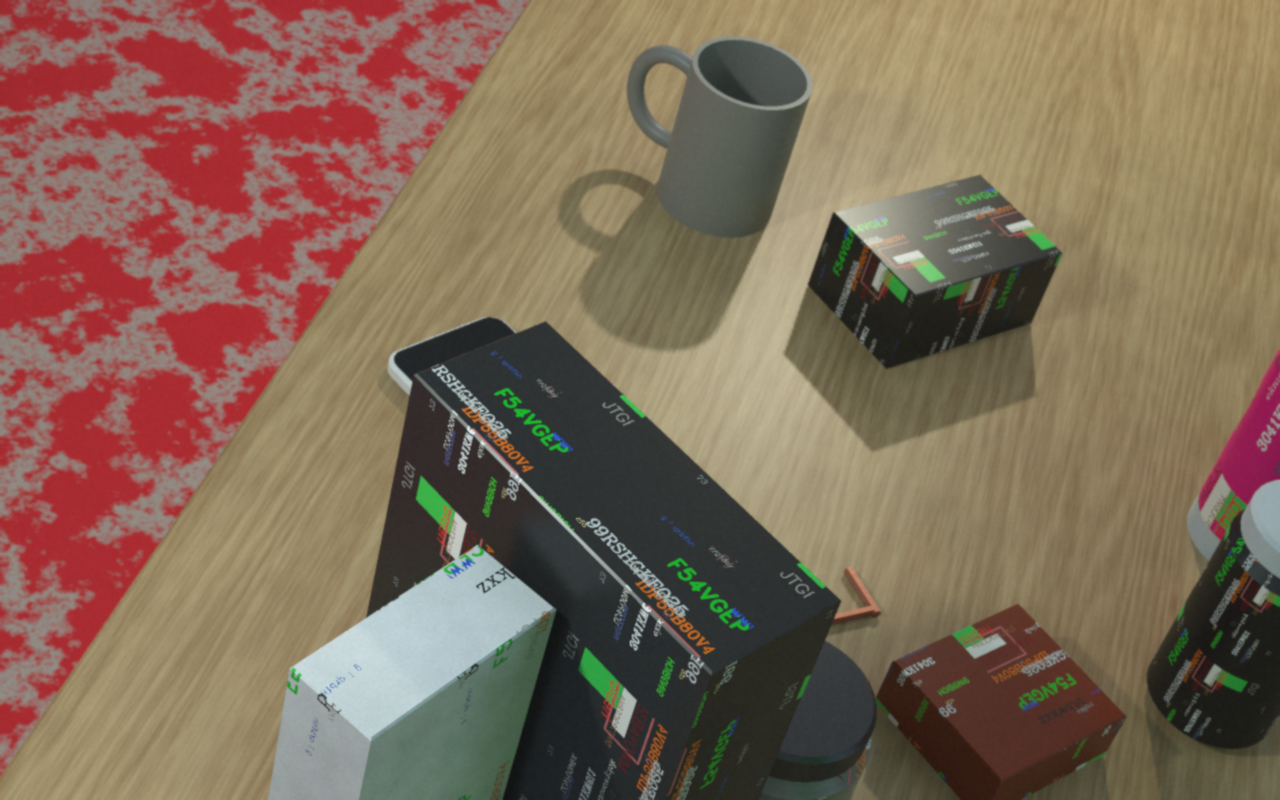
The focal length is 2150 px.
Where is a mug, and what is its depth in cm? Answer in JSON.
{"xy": [723, 133], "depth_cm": 113.5}
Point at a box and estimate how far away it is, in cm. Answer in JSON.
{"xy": [621, 570], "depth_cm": 69.9}
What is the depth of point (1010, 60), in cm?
138.2
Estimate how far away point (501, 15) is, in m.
2.61
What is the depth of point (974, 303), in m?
1.13
